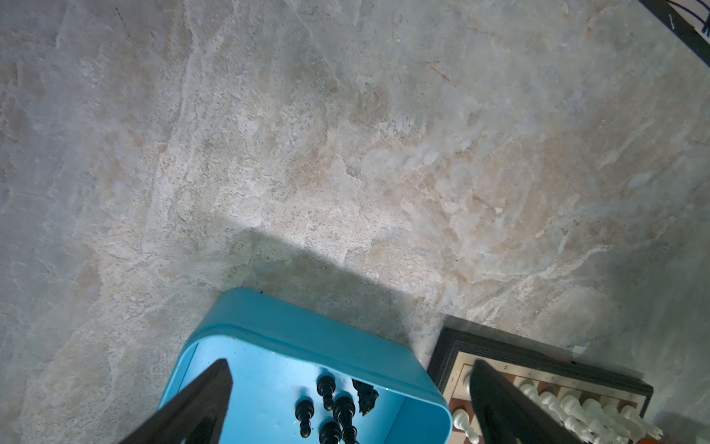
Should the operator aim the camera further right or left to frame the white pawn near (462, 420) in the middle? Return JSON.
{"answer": "right"}

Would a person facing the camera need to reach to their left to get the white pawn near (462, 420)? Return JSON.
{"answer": "yes"}

